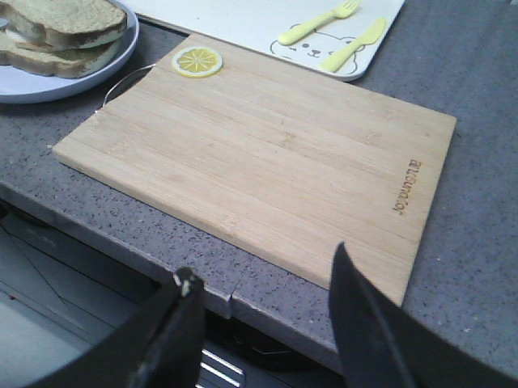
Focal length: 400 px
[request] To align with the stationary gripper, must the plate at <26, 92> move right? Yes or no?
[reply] yes
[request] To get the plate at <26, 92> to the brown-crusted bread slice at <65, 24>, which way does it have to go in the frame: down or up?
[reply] up
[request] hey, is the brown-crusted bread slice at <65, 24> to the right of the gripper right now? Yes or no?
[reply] no
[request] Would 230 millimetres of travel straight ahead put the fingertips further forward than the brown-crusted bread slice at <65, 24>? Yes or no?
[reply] no
